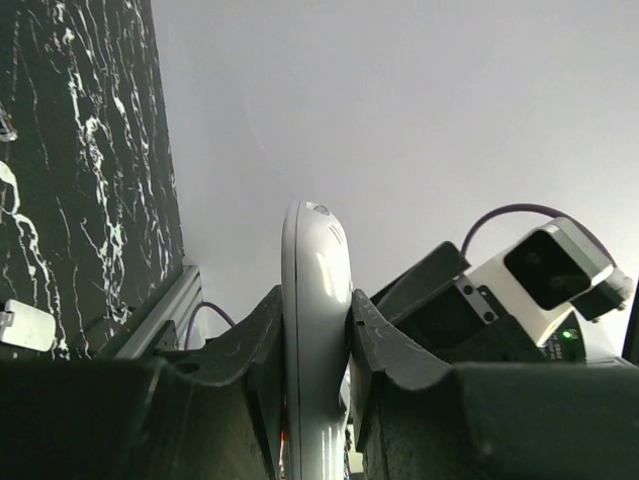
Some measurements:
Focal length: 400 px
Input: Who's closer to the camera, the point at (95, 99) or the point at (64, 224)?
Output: The point at (64, 224)
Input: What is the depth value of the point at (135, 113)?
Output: 504 mm
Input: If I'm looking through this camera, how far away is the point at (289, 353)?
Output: 108 mm
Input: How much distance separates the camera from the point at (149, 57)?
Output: 567 mm
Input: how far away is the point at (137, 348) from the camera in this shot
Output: 450 mm
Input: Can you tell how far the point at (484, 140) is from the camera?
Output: 737 mm
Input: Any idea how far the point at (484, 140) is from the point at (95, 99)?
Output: 637 mm
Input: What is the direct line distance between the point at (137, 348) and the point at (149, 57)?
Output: 407 mm
